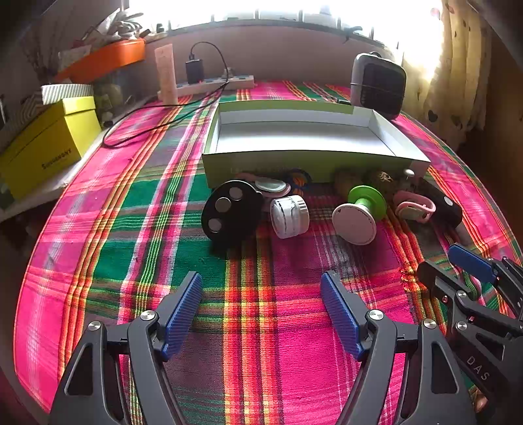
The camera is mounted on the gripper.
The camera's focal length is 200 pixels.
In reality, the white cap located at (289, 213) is 2.4 cm wide.
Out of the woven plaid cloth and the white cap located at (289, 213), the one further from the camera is the white cap.
